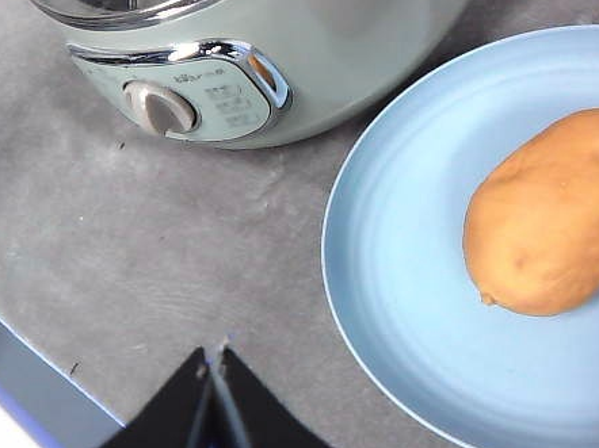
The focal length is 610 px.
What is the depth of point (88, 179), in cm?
44.5
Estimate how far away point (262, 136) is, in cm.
33.2
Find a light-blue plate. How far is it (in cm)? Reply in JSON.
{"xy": [534, 393], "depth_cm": 26.3}
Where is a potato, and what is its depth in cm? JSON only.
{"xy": [549, 224], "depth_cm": 23.2}
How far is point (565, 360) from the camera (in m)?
0.262
